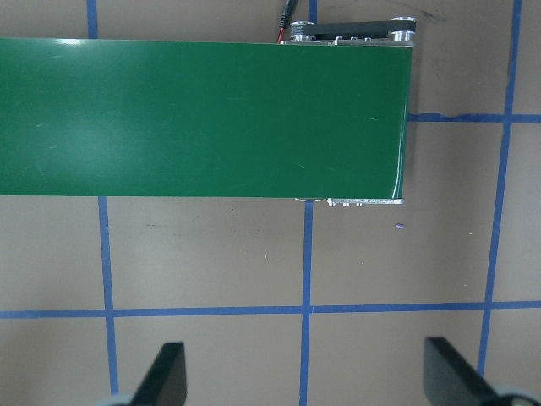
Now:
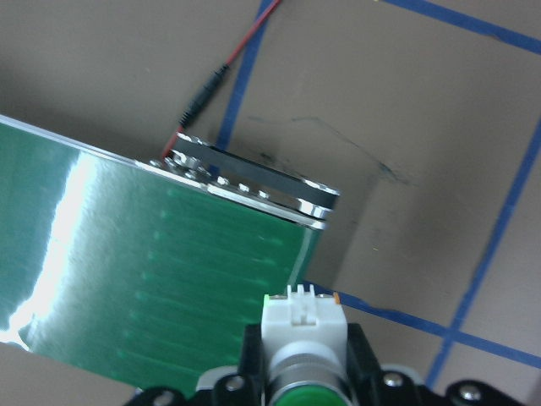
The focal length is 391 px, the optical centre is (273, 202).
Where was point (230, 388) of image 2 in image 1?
on the gripper
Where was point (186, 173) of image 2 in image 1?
[310, 44]
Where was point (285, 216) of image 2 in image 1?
[387, 45]
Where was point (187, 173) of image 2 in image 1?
[311, 44]
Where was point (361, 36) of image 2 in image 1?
out of view
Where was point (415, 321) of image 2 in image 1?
[480, 117]
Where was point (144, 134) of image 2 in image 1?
[257, 43]
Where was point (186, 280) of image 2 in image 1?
[335, 112]
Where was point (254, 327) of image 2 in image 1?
on the gripper
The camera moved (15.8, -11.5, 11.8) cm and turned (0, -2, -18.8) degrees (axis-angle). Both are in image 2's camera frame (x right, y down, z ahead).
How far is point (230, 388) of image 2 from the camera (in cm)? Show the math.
Same point in image 1: it moves with the camera, so can't triangulate
Depth ≈ 11.0 cm
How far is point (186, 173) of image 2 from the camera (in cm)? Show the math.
Same point in image 1: (310, 44)
Lens distortion: small
Corrected for the turn = (310, 44) rotated by (0, 2, 18.8) degrees = (373, 66)
Shift in x = 373 − 186 = 187 px
Pixels from centre = 373 − 273 = 100 px
Depth = (focal length × move right − pixels from centre × move ahead) ÷ shift = (391 × 15.8 − 100 × 11.8) ÷ 187 = (6177.8 − 1180) ÷ 187 = 4997.8 ÷ 187 = 26.7 cm
